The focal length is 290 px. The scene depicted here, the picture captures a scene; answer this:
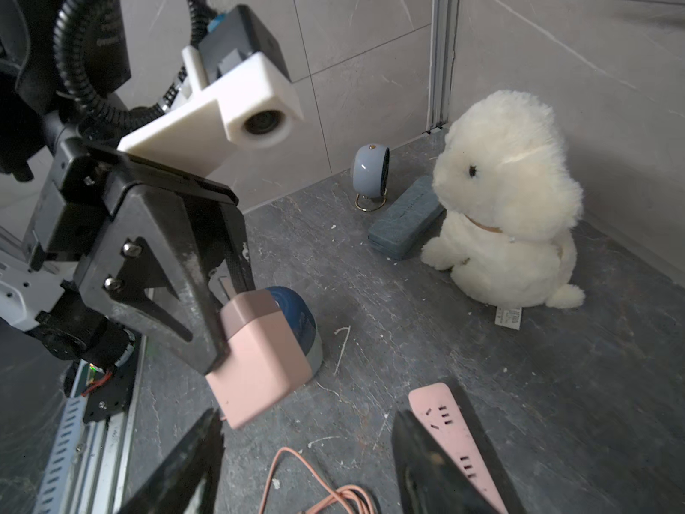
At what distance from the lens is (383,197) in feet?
1.875

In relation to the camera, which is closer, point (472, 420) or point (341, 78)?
point (472, 420)

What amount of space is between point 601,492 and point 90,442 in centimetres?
59.0

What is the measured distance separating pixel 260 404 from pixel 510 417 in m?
0.315

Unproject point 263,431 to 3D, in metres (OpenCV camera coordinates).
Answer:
(-0.099, 0.203, 0.348)

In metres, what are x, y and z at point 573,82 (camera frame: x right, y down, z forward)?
(0.320, -0.228, 0.443)

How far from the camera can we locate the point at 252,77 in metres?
0.112

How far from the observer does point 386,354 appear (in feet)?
1.265

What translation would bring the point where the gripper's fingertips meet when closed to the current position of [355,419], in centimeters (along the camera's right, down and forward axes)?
(2.4, 12.9, 24.8)

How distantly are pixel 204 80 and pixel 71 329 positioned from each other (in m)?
0.420

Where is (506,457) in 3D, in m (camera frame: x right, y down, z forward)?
(0.160, 0.186, 0.305)

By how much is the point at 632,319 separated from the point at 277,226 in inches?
20.85

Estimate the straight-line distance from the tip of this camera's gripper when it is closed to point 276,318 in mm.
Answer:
48

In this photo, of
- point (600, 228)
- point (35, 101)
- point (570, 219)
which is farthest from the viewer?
point (600, 228)

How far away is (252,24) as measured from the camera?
11.6 cm

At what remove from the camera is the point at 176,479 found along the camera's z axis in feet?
0.193

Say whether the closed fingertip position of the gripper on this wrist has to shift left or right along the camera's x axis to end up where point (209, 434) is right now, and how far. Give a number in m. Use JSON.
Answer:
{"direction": "left", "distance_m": 0.026}

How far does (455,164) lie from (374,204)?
0.865 feet

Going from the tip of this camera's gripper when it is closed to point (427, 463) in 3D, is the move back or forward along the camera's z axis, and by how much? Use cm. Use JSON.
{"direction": "back", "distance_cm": 2.1}

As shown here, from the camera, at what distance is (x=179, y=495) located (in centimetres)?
5.7

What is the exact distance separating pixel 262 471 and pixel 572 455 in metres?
0.316

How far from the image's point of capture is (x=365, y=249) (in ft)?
1.651

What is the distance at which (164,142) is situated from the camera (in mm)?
128

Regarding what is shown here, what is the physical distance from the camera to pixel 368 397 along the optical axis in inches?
14.01

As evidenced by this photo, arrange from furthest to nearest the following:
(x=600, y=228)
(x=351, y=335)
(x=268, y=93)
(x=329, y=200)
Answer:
(x=329, y=200)
(x=600, y=228)
(x=351, y=335)
(x=268, y=93)

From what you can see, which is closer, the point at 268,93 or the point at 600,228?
the point at 268,93

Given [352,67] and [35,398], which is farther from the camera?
[352,67]
